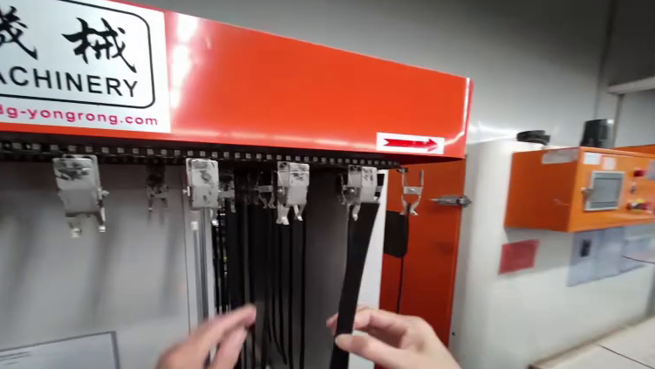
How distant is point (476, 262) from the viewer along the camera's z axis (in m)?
1.07

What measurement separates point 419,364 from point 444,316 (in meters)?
1.16

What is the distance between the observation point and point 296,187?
0.31 m

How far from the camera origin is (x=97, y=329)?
1.335 ft

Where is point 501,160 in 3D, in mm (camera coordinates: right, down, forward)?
(557, -97, 1059)

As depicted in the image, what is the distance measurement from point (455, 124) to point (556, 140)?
1.40m

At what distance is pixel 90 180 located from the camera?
0.670ft

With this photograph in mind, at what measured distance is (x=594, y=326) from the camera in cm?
152.3

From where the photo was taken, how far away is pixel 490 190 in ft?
3.49

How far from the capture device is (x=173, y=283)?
0.48 m

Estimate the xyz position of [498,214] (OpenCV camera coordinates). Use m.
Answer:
(0.571, 0.145, 1.070)

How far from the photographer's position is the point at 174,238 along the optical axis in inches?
18.65

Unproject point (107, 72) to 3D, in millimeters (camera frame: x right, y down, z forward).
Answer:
(-187, -127, 225)

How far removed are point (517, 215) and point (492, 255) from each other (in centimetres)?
19.6

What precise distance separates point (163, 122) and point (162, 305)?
472 millimetres

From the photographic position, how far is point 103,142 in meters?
0.23
